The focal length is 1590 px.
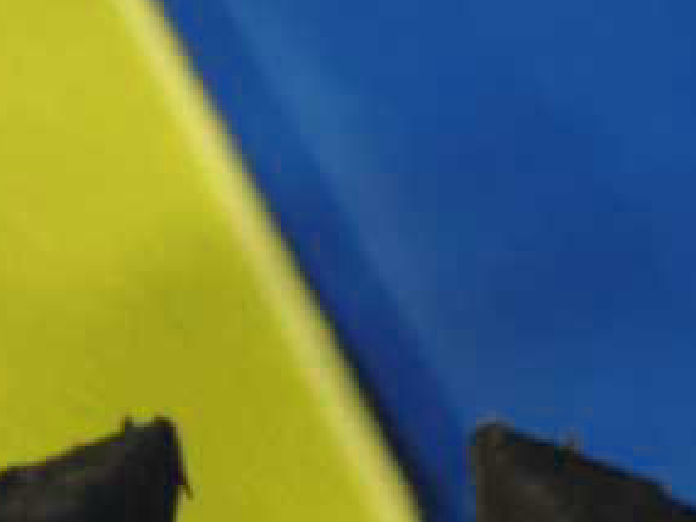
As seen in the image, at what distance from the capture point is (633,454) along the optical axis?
0.245 m

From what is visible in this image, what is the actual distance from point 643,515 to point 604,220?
0.487 ft

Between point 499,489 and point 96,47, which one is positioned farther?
point 96,47

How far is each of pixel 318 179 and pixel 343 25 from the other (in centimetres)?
2.9

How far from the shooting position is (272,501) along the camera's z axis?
0.787 ft

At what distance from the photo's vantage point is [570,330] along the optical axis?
25.3 cm

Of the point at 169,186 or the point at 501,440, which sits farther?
the point at 169,186

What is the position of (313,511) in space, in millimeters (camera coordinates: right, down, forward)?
(-5, 38, 239)

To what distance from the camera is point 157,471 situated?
0.464 ft

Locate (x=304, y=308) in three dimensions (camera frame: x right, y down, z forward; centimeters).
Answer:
(-0.7, 0.8, 25.3)

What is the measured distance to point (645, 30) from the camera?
0.275 m

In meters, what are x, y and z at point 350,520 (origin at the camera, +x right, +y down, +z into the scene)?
(0.000, 0.039, 0.239)

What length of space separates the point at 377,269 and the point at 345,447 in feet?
0.102

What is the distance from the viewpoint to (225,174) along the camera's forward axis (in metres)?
0.261

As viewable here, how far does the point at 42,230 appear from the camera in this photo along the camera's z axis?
0.843 feet

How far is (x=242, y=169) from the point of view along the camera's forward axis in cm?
26.4

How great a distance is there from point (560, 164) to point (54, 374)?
0.293 feet

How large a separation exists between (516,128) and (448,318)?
0.036m

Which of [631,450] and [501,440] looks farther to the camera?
[631,450]

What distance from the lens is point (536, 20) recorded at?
0.276m

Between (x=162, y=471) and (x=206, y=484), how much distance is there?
10.0 centimetres
